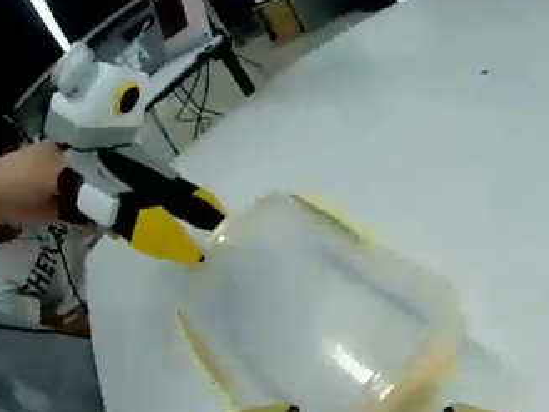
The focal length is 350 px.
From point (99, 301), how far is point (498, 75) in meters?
0.628

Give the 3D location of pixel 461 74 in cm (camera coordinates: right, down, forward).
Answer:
(22.9, -18.1, 39.3)

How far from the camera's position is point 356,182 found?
333 mm

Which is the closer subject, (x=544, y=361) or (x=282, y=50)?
(x=544, y=361)

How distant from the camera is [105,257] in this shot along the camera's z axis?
0.585 meters

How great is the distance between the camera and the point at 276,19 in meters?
4.591

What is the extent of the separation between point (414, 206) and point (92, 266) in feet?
1.893

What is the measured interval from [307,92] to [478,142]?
0.362 meters

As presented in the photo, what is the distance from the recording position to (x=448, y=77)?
0.402 metres

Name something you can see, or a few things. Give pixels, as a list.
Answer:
- container (316, 316)

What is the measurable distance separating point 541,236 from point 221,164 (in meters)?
0.458

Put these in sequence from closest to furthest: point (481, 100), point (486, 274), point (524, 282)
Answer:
point (524, 282), point (486, 274), point (481, 100)

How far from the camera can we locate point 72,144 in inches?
9.52

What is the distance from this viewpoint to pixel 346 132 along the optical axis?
41.5 cm

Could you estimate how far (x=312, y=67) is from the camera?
2.303 feet

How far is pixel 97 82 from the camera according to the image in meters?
0.237

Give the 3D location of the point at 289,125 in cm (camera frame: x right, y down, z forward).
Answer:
(1.9, -11.9, 52.1)

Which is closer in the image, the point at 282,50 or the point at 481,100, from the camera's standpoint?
the point at 481,100
